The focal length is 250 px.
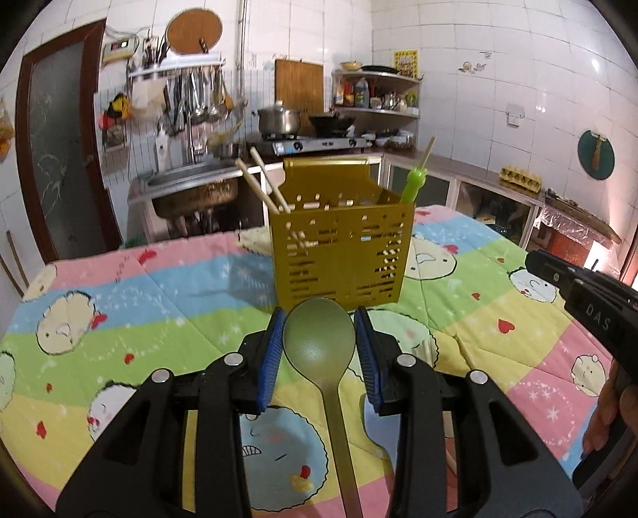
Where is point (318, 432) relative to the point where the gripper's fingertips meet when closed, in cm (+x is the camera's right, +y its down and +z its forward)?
(-0.1, 11.0, 3.0)

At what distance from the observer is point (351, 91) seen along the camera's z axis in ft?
5.65

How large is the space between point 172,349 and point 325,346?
0.21 metres

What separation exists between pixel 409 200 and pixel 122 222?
160.8cm

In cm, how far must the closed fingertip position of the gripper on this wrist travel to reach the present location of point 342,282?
14.0

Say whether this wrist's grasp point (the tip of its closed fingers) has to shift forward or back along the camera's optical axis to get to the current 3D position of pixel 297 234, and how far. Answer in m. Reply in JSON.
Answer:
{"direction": "forward", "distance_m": 0.097}

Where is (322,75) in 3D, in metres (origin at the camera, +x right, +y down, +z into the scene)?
(0.031, -1.422, 1.587)

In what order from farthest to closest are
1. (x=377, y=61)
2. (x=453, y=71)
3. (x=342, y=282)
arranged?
(x=377, y=61), (x=453, y=71), (x=342, y=282)

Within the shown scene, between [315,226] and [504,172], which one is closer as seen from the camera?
[315,226]

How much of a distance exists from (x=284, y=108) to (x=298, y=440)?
4.665 ft

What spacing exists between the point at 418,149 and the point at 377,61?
988 mm

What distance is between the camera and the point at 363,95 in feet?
5.57

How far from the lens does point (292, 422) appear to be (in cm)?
16.9

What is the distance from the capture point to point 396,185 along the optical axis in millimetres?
1587

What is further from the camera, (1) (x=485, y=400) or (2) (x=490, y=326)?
(2) (x=490, y=326)

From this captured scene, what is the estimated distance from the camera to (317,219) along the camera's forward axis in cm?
22.4

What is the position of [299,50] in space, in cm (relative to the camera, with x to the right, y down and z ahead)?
(-14.8, -152.9, 138.0)

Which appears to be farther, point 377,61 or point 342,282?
point 377,61

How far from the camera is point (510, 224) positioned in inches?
46.96

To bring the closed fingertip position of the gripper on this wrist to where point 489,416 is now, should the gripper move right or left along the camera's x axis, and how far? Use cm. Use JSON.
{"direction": "right", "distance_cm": 4.5}

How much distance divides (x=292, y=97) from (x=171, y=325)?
5.823 ft

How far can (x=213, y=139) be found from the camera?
1.31m

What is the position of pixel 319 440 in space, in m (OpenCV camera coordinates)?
(0.001, 0.148, 0.155)

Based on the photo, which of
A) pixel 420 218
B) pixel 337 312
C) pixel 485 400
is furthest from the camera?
pixel 420 218

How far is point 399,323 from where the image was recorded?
0.875 feet

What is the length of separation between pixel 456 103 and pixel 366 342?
211.4 centimetres

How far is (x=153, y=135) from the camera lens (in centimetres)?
108.4
